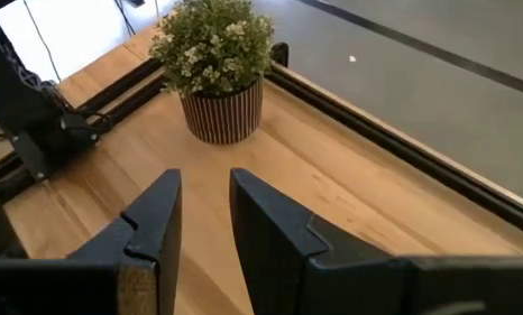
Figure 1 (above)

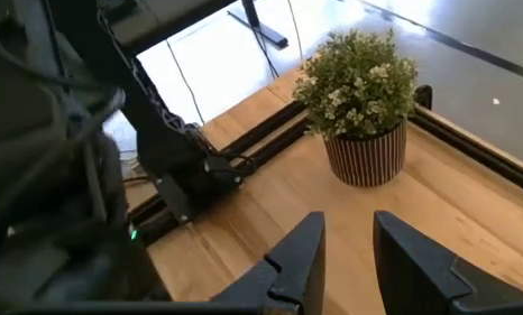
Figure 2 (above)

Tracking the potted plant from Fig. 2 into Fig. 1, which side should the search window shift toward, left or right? left
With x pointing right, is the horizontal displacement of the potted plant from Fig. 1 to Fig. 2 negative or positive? positive
